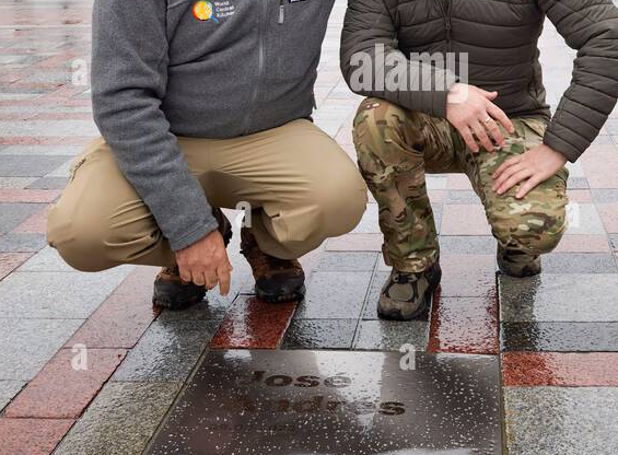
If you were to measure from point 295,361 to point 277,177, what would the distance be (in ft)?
1.93

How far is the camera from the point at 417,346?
306 centimetres

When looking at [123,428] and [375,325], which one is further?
[375,325]

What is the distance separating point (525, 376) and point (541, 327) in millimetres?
340

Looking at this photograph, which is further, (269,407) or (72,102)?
(72,102)

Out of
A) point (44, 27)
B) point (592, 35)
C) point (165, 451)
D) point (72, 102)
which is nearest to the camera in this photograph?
point (165, 451)

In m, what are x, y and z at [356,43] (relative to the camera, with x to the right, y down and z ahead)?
(0.15, -0.59, 3.23)

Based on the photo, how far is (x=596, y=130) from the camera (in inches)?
120

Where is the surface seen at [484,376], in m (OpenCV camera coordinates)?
(0.49, 0.42, 2.84)

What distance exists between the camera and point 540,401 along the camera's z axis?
2.69m

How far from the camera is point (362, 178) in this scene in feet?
10.9

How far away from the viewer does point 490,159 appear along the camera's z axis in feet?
10.8

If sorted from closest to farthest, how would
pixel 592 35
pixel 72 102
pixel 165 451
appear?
pixel 165 451 → pixel 592 35 → pixel 72 102

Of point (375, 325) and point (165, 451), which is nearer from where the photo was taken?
point (165, 451)

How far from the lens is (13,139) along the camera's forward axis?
5613mm

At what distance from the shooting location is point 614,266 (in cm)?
357

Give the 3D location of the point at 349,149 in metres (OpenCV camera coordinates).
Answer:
(0.21, -0.40, 5.12)

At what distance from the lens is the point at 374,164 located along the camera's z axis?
3298 millimetres

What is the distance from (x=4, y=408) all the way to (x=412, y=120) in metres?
1.49

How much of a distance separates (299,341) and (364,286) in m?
0.48

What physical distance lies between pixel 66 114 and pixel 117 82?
3.36 meters

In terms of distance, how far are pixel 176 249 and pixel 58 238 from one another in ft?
1.20

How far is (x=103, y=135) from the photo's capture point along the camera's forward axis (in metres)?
2.99
